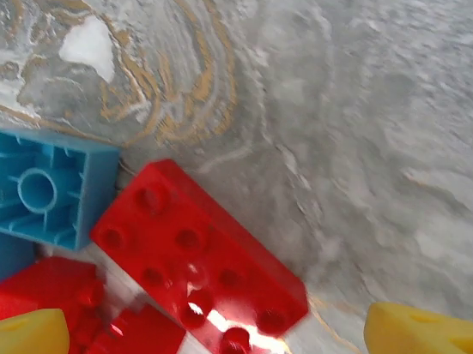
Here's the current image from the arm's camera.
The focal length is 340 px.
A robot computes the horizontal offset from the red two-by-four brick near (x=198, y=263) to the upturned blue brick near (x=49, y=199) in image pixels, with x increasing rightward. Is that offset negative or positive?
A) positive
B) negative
B
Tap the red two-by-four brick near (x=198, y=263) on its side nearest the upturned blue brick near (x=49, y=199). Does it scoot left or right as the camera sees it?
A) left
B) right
B
